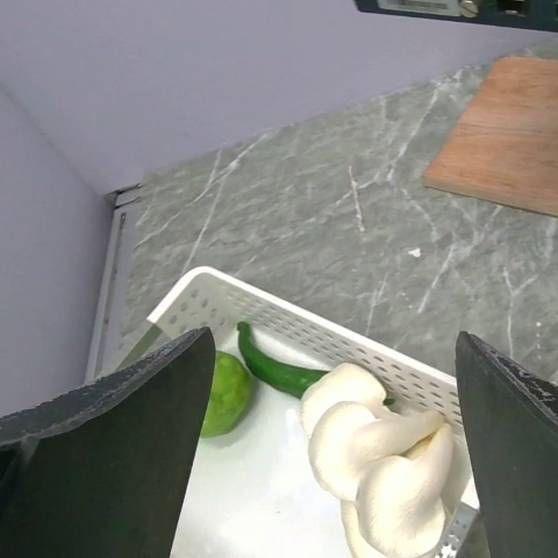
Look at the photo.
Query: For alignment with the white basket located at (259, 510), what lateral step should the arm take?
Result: Looks like 6.8 cm left.
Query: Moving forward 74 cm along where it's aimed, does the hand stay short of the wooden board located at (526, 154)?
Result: No.
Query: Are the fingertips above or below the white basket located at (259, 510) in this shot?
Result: In the shot, the fingertips are above the white basket located at (259, 510).
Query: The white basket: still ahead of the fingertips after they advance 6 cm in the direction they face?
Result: No.
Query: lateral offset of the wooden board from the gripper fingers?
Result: 17.8 cm right, approximately.
